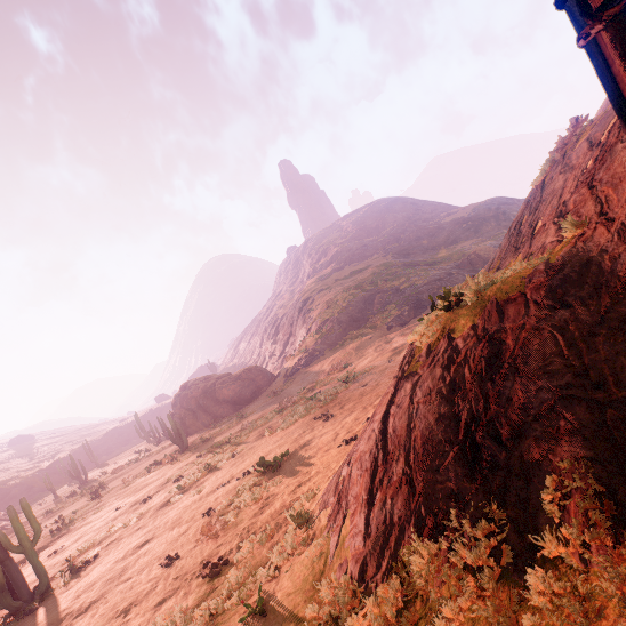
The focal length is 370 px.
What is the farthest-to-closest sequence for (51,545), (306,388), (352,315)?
(352,315) > (306,388) > (51,545)

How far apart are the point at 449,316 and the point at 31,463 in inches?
3357

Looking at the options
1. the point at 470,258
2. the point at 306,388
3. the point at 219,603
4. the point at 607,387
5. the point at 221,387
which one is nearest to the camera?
the point at 607,387

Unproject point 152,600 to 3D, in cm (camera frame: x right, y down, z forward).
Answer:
(-351, 628, 784)

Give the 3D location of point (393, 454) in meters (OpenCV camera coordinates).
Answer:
(1.27, 2.24, 5.76)

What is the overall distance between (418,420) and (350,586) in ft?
8.22

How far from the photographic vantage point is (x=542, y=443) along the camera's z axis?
4423mm

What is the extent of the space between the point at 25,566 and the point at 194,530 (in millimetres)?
12277

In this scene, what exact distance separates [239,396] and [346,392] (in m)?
19.4

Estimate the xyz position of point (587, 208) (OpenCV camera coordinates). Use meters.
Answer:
(4.39, -1.66, 5.92)

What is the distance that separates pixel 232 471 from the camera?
1495 cm

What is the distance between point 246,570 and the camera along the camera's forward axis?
7.14 meters

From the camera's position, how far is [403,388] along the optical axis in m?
6.52

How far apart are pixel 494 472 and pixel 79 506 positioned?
3098 cm

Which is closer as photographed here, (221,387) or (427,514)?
(427,514)

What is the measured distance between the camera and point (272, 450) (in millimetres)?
14984

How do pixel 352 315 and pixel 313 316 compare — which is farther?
pixel 313 316

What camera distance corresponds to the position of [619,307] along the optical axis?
4.63 m

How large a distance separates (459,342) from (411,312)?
30465mm

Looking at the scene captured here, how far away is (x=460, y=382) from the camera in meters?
5.57

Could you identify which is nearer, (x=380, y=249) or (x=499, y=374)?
(x=499, y=374)

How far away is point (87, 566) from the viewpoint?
12.2m

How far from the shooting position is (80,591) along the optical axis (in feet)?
34.1
